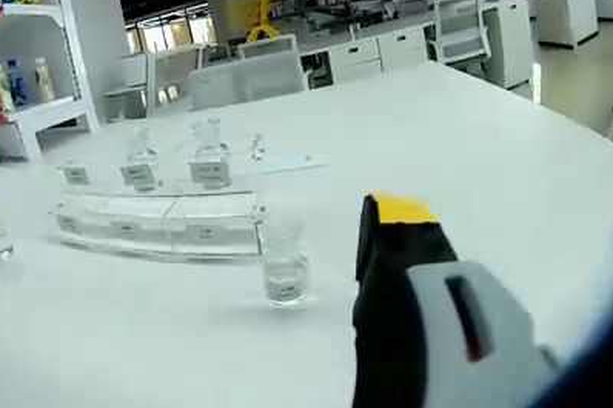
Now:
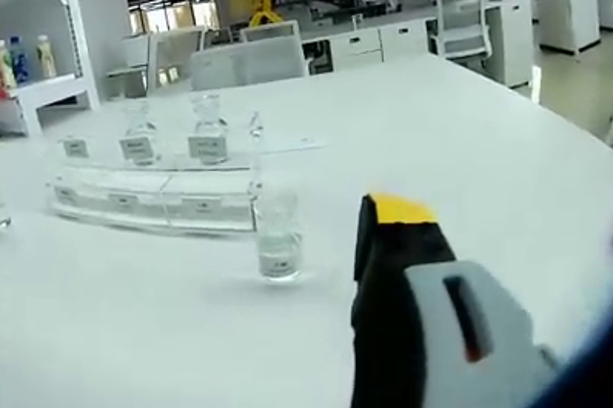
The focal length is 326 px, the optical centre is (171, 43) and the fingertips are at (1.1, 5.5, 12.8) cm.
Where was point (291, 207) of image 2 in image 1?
[297, 232]
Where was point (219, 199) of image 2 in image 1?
[223, 223]
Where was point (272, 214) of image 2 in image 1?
[278, 240]
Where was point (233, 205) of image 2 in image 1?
[237, 229]
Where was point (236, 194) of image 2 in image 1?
[239, 218]
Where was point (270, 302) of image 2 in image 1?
[277, 326]
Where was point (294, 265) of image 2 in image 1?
[301, 289]
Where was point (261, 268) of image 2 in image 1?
[267, 293]
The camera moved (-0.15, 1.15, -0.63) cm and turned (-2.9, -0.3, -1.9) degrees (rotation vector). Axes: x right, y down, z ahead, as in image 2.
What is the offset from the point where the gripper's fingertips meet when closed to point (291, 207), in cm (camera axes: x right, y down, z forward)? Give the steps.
Same point in image 1: (297, 232)
Lens distortion: too large to triangulate
Estimated depth ≈ 23.5 cm
Right of the camera ≈ 10.0 cm
Down from the camera ≈ 13.7 cm
Offset = (right, down, depth) - fingertips = (10.0, 13.7, 23.5) - (1.1, 5.5, 12.8) = (8.9, 8.2, 10.7) cm
Would the fingertips close on that exact spot? no
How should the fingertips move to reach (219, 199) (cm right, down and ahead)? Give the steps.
Same point in image 1: (223, 223)
Lens distortion: too large to triangulate
Estimated depth ≈ 34.9 cm
Right of the camera ≈ 5.6 cm
Down from the camera ≈ 18.3 cm
Offset = (right, down, depth) - fingertips = (5.6, 18.3, 34.9) - (1.1, 5.5, 12.8) = (4.5, 12.8, 22.1) cm
Would the fingertips close on that exact spot? no
